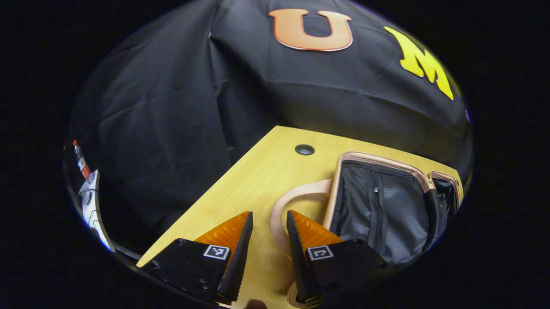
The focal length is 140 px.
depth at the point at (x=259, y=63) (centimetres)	36.5
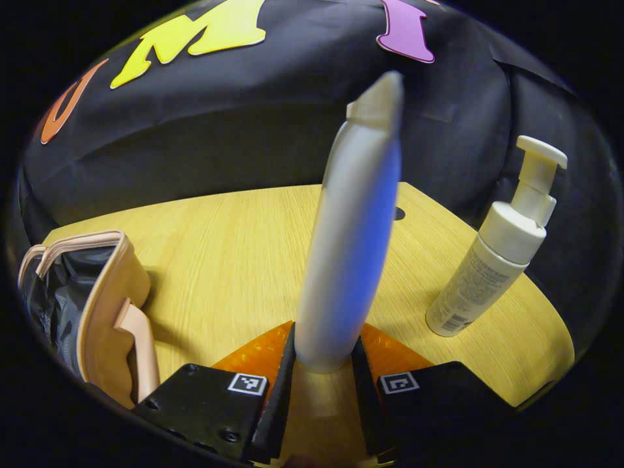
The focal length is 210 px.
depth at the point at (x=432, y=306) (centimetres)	14.7
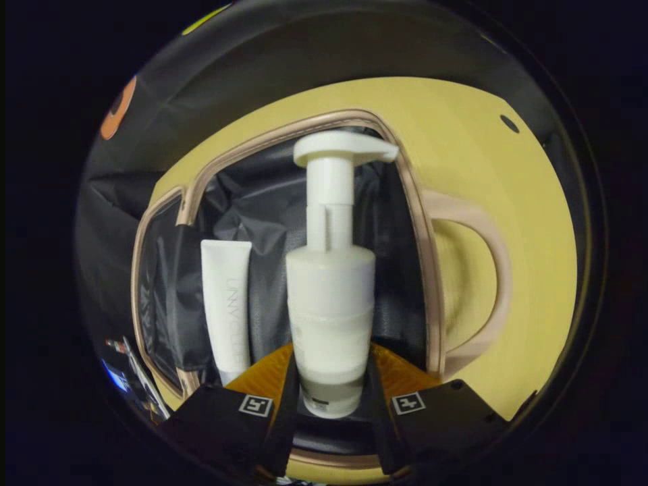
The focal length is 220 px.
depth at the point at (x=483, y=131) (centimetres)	20.3
